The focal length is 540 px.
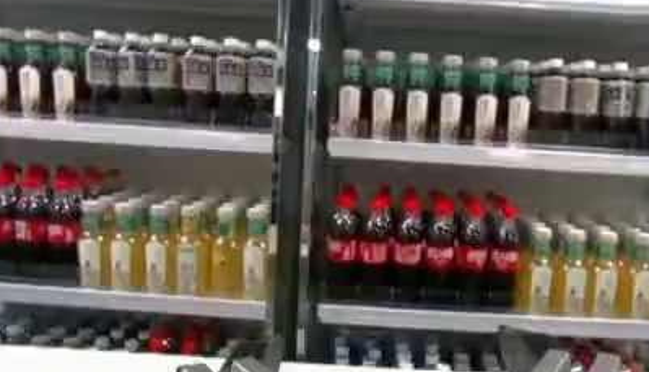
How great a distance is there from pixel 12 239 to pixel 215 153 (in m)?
0.506

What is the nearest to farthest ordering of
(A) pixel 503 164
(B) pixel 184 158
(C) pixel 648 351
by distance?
(A) pixel 503 164
(C) pixel 648 351
(B) pixel 184 158

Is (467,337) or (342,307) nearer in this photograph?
(342,307)

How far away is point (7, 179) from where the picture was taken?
4.246 ft

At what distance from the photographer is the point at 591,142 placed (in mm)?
1144

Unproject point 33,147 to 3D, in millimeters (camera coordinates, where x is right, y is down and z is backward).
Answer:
(-786, -102, -1563)

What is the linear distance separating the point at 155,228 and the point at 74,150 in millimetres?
476

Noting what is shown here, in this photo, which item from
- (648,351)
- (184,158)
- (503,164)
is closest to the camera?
(503,164)

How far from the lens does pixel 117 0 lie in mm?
1411

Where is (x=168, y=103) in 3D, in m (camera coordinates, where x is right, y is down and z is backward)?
(-0.340, -0.180, -1.253)

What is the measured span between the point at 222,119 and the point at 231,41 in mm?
170

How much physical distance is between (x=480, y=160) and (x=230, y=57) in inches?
22.99

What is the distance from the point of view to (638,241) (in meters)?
1.091

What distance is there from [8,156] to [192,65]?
27.80 inches

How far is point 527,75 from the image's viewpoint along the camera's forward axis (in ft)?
3.783

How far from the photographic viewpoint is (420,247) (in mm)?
1156

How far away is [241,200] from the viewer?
1325 millimetres

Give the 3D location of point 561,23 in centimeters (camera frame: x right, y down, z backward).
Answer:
(55.4, -37.8, -123.2)

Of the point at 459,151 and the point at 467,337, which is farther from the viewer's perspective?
the point at 467,337

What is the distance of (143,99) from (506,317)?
3.041ft

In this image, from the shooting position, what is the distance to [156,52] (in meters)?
1.232

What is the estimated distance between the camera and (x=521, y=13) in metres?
1.200

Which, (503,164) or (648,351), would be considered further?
(648,351)
